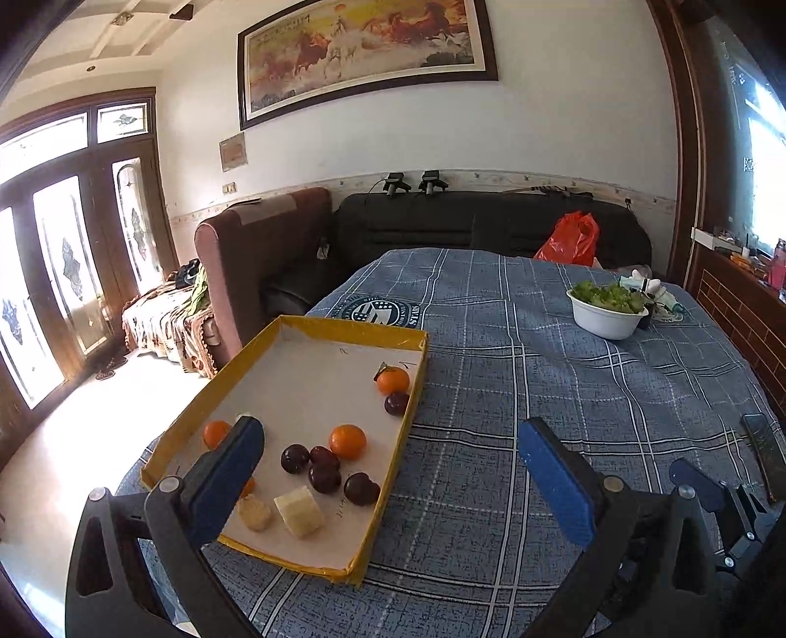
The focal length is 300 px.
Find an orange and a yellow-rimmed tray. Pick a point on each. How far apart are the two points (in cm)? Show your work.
Orange: pixel (348, 439), depth ≈ 26.7 cm
Yellow-rimmed tray: pixel (304, 377), depth ≈ 38.2 cm
Difference in the image plane ≈ 8.4 cm
Depth difference = 38.2 - 26.7 = 11.5 cm
Straight-line distance = √(difference in the image plane² + depth difference²) = √(8.4² + 11.5²) = 14.2 cm
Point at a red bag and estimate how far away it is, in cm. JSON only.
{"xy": [571, 242], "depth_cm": 101.6}
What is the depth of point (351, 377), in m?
0.39
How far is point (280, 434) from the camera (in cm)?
29.9
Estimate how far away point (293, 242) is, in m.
1.60
